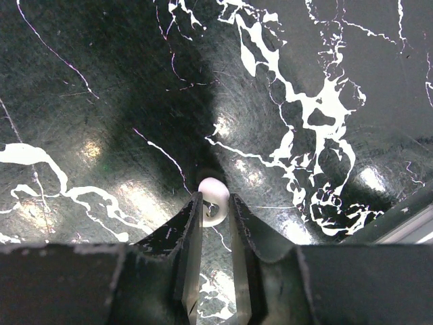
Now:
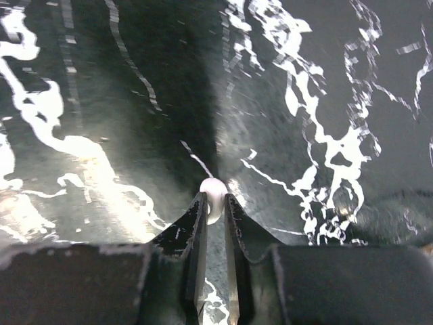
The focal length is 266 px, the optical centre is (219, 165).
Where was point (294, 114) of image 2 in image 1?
[254, 74]
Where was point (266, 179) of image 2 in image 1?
[237, 154]
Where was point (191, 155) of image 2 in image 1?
[148, 142]
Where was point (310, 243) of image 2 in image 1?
[302, 216]
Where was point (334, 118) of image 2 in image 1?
[303, 71]
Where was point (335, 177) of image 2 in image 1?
[318, 139]
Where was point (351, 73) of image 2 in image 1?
[313, 12]
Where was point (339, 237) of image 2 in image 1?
[334, 204]
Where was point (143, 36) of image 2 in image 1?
[57, 15]
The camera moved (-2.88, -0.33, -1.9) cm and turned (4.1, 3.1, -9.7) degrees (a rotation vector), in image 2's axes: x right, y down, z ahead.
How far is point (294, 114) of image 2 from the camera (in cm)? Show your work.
In image 1: (254, 74)
Lens distortion: small
With the camera's turn undone = (254, 74) rotated by (-4.1, -3.1, 9.7) degrees = (252, 101)
Parallax in x = 252 − 294 = -42 px
Pixels from centre = 252 − 219 = 33 px
Depth = (focal length × move right − pixels from centre × move ahead) ÷ parallax = (266 × (-2.88) − 33 × (-1.9)) ÷ (-42) = (-766.08 − (-62.7)) ÷ (-42) = -703.38 ÷ (-42) = 16.7 cm
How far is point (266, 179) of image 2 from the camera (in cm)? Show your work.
In image 1: (237, 154)
Lens distortion: small
With the camera's turn undone = (237, 154) rotated by (-4.1, -3.1, 9.7) degrees = (223, 175)
Parallax in x = 223 − 266 = -43 px
Pixels from centre = 223 − 219 = 4 px
Depth = (focal length × move right − pixels from centre × move ahead) ÷ parallax = (266 × (-2.88) − 4 × (-1.9)) ÷ (-43) = (-766.08 − (-7.6)) ÷ (-43) = -758.48 ÷ (-43) = 17.6 cm
